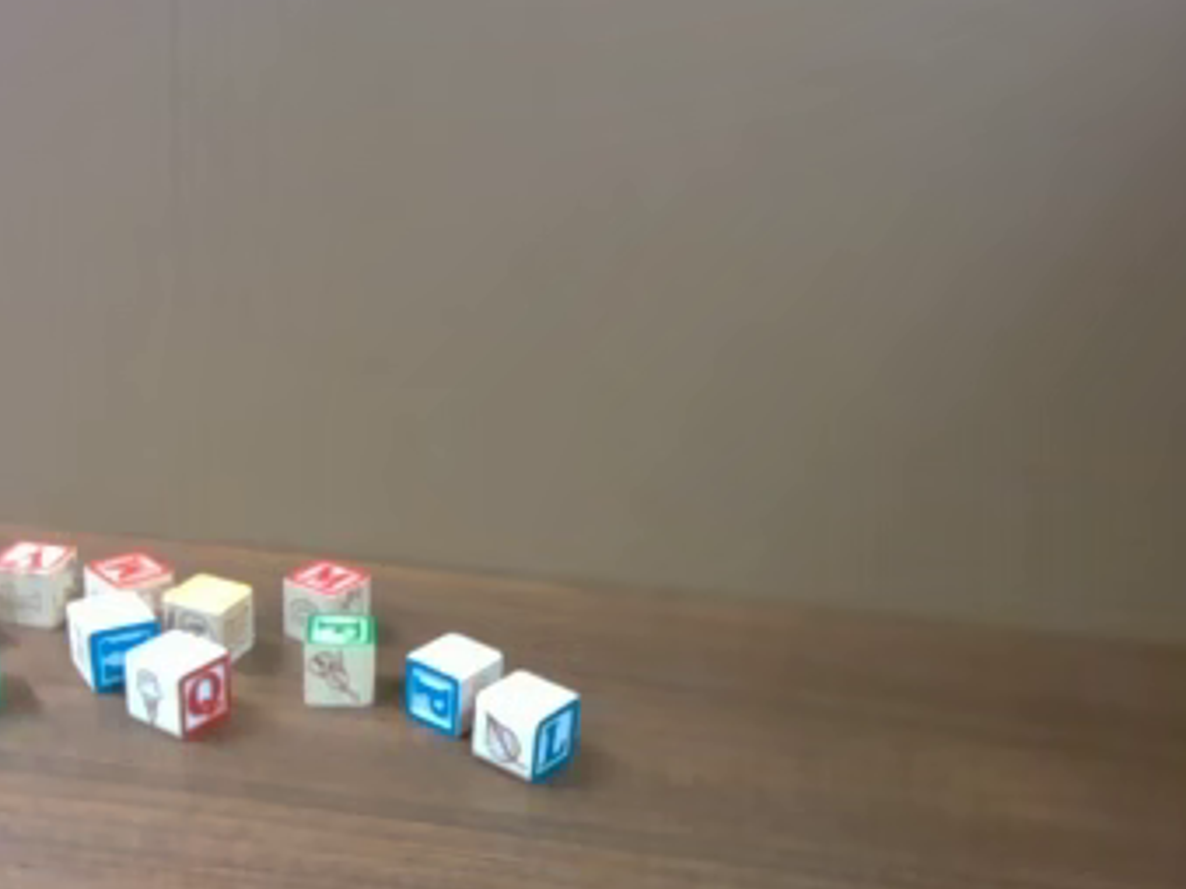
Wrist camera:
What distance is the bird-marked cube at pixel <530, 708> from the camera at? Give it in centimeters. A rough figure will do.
45

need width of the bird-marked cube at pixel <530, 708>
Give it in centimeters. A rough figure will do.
4

